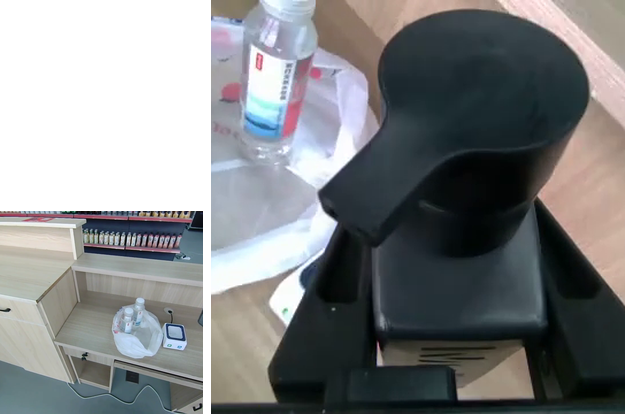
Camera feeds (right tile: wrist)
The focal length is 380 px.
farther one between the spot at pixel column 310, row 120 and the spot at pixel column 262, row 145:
The spot at pixel column 310, row 120.
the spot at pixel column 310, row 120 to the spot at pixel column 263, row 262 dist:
19.3 cm.
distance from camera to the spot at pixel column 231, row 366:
30.7 cm.
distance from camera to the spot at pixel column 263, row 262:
32.9 cm.
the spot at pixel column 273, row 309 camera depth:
33.9 cm.
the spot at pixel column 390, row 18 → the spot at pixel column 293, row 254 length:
33.9 cm.
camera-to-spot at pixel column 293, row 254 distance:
33.6 cm.
